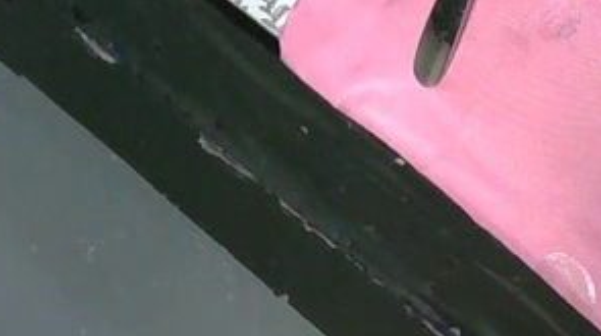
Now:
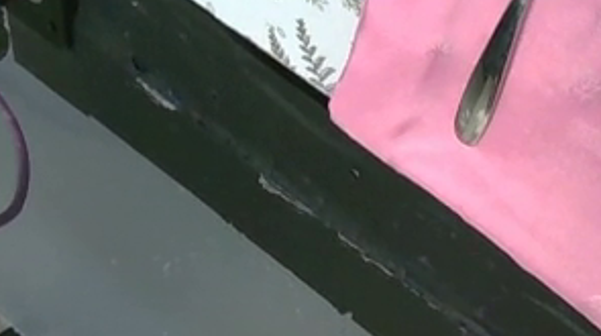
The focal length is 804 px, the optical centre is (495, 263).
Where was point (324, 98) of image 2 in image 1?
[274, 41]
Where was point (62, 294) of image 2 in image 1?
out of view
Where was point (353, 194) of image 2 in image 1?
[299, 154]
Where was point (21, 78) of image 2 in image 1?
out of view
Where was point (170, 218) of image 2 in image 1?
[98, 193]
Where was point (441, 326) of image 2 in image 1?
[384, 306]
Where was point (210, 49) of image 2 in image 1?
out of view
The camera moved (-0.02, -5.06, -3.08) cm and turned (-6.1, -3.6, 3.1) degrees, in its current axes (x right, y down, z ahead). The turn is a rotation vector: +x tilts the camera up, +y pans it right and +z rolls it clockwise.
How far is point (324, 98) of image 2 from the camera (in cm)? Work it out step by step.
Same point in image 1: (274, 41)
Lens distortion: small
Corrected for the turn = (274, 41) rotated by (6.1, 3.6, -3.1) degrees = (307, -39)
Disparity in y = -39 - 98 = -137 px
Pixels from centre = -39 - 263 = -302 px
Depth = (focal length × move down - pixels from centre × move ahead) / disparity = (804 × (-5.06) - (-302) × (-3.08)) / (-137) = (-4068.24 - 930.16) / (-137) = -4998.4 / (-137) = 36.5 cm
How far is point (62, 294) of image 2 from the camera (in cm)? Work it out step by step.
Same point in image 1: out of view, so can't triangulate
Depth ≈ 66.0 cm
